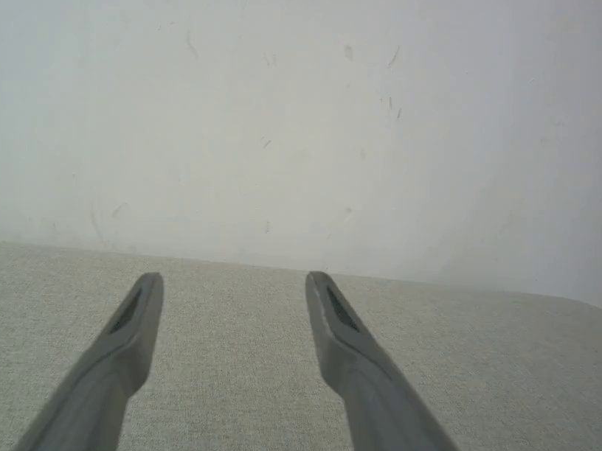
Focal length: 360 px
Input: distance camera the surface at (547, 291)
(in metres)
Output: 0.791 m
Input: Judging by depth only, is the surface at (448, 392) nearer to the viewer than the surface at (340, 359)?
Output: no
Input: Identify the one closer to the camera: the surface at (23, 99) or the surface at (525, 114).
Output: the surface at (23, 99)
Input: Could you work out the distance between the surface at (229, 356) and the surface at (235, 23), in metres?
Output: 0.388 m
